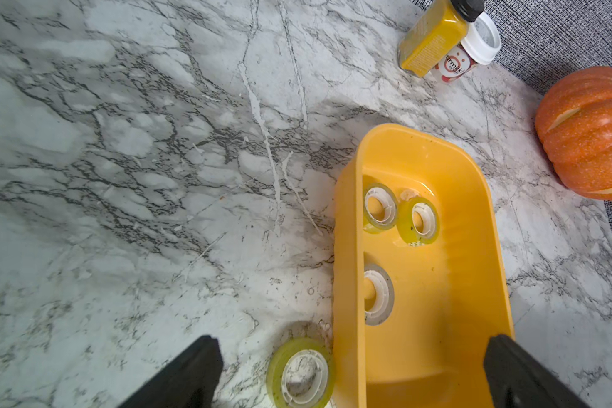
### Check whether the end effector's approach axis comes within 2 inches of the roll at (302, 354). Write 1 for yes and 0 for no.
0

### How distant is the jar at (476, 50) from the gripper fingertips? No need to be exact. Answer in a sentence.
That's about 14 inches.

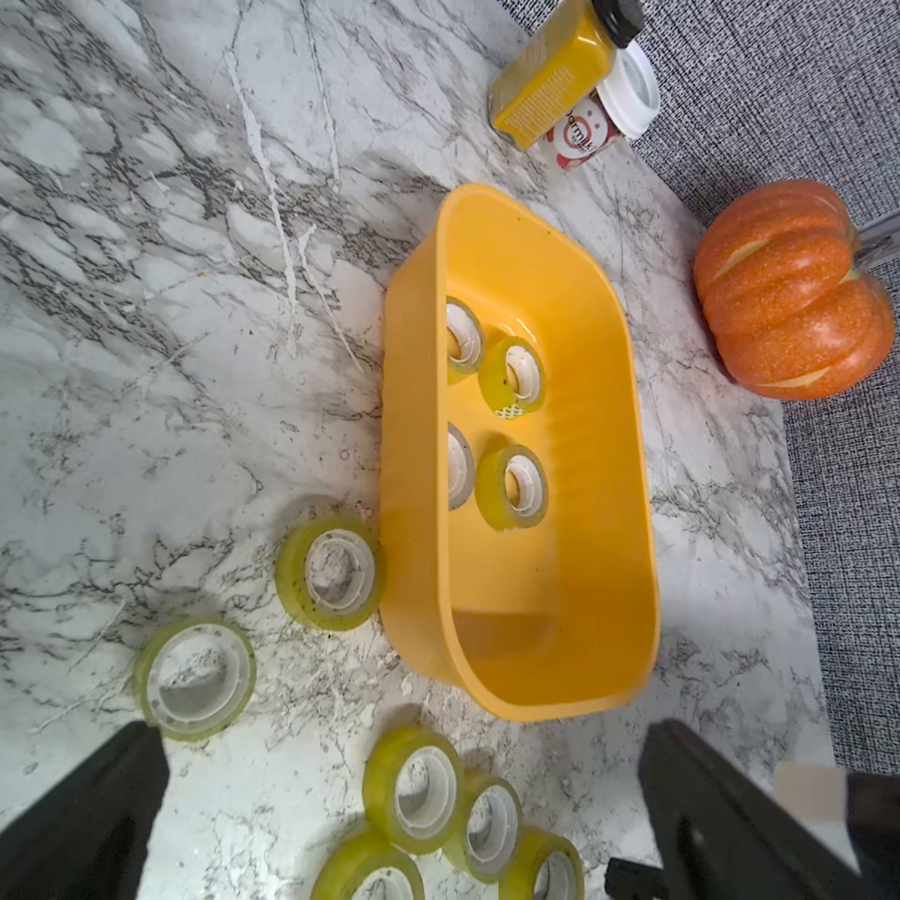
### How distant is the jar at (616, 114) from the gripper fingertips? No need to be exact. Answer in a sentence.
That's about 17 inches.

